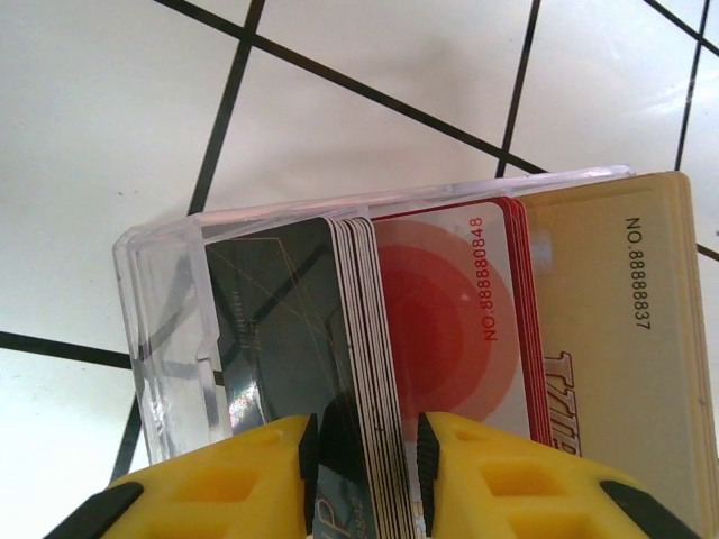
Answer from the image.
1. the tan card at x=612, y=241 relative to the jaws, all three axes please
I need it in mm. Leave out the unit. Count right and down and forward as positive.
(57, -33, 27)
